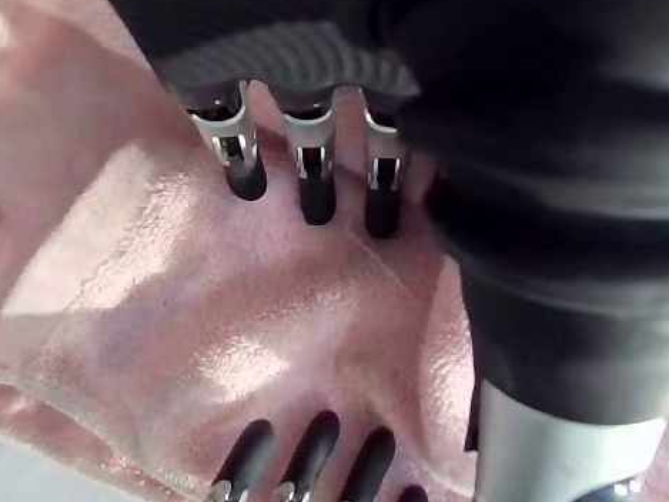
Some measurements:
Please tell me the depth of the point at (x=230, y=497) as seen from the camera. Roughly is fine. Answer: Estimated at 149 mm.
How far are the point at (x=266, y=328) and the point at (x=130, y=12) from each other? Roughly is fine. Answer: About 119 mm apart.
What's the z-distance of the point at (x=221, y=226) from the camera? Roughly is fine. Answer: The depth is 175 mm.
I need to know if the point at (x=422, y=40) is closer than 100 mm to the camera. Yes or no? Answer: Yes
